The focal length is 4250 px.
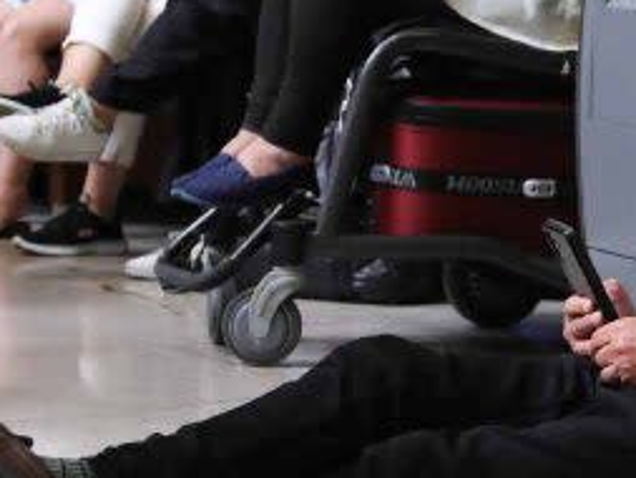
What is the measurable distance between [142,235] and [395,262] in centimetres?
279

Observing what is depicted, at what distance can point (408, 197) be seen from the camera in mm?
7252

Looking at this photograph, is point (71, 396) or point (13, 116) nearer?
point (71, 396)

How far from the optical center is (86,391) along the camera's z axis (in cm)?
629

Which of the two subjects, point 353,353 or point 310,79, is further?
point 310,79

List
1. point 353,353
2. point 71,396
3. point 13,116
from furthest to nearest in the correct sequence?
point 13,116
point 71,396
point 353,353

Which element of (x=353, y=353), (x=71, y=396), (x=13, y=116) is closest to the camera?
(x=353, y=353)

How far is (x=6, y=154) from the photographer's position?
10232mm

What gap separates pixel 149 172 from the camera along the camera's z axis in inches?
436

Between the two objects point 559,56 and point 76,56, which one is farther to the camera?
point 76,56

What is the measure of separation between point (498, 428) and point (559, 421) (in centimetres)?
7

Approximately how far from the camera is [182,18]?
28.0 feet

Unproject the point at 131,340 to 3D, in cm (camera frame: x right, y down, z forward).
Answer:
(-32, 17, 730)

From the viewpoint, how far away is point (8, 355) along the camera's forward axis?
6.90 meters

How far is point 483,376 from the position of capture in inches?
174

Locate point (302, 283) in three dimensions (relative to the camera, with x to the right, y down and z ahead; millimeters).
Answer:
(-25, 72, 6959)

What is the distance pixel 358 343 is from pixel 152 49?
430 cm

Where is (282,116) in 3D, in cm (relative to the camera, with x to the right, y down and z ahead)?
(-6, -21, 734)

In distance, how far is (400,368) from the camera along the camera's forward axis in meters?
4.31

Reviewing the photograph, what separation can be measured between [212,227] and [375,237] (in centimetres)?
101

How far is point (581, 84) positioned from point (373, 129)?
607 mm

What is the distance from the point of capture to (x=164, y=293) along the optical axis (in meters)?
8.52

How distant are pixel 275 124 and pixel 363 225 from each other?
0.26 m
